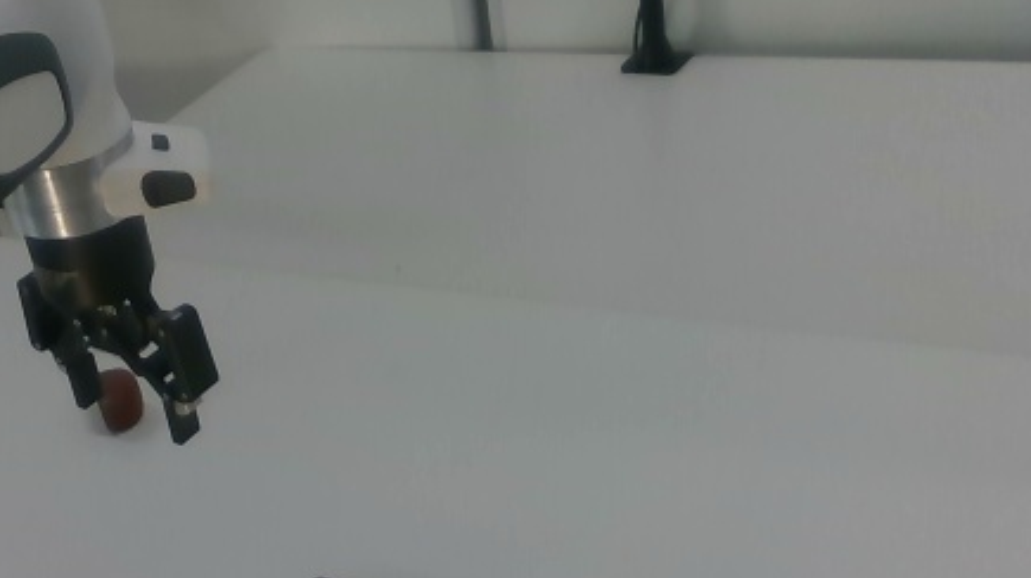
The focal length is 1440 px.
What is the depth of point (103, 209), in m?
0.860
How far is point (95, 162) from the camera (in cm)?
84.4
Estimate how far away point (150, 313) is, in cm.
91.2
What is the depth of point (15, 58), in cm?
76.1
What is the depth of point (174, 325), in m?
0.897
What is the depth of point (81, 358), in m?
0.998
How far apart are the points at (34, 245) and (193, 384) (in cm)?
13.2
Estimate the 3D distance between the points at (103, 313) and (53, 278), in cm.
4.8
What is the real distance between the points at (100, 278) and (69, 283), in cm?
1.9
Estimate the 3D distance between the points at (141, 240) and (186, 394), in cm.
10.2
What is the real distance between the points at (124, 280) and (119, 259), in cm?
1.5
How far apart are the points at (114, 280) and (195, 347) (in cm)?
6.6
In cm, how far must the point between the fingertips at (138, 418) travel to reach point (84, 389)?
4.6
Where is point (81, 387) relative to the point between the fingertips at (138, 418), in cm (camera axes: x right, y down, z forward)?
-4.1, -2.1, 1.1
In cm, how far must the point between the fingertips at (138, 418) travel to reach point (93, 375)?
4.8
